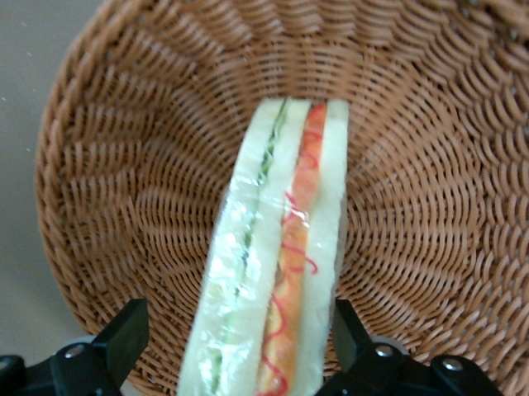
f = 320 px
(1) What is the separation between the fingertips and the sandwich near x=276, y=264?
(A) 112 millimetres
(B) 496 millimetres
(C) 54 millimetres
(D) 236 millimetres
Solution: (C) 54 millimetres
